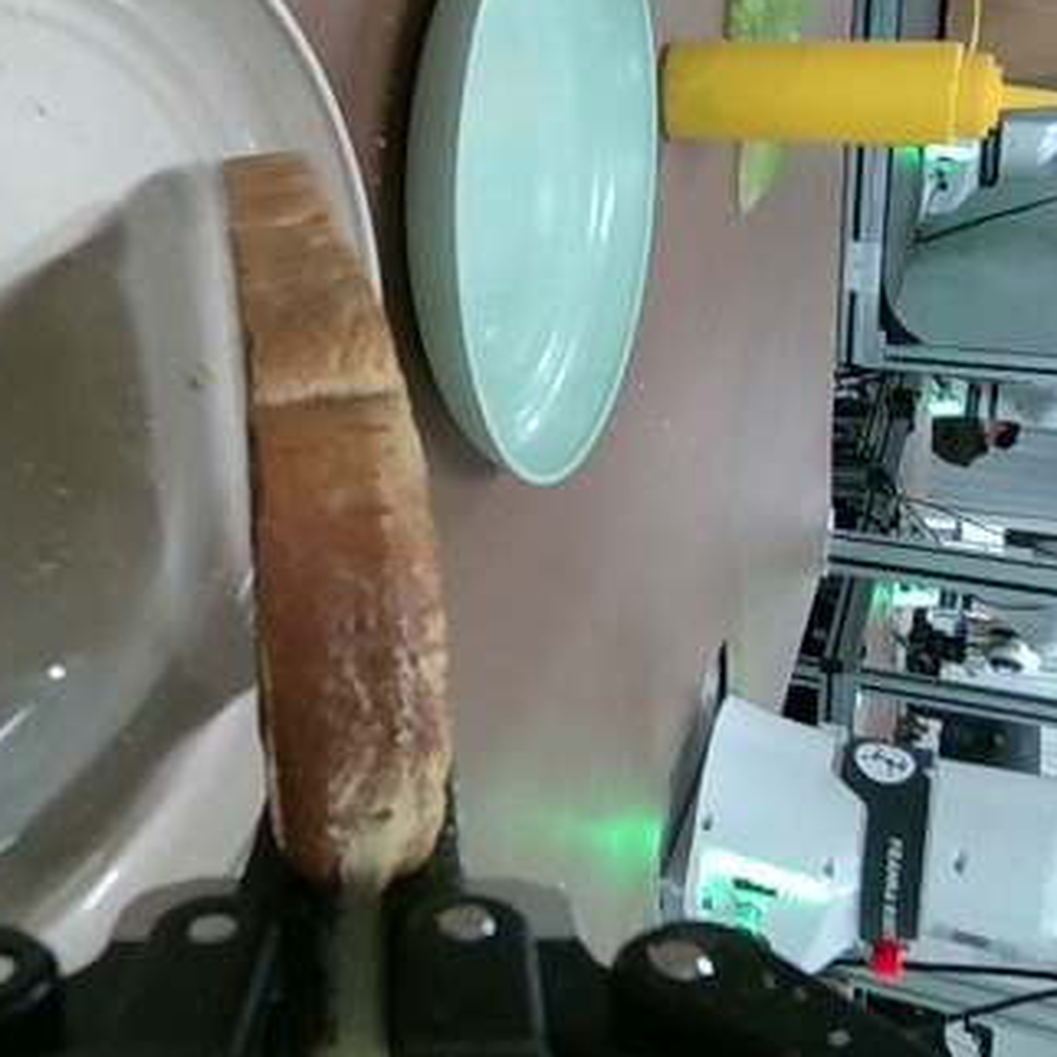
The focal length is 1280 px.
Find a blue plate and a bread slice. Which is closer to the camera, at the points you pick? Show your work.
Blue plate: at (533, 175), depth ≈ 45.2 cm
Bread slice: at (343, 513), depth ≈ 12.1 cm
Comparison: 12.1 < 45.2
Answer: bread slice
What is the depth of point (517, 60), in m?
0.43
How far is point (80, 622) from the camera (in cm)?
23.9
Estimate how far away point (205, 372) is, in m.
0.26
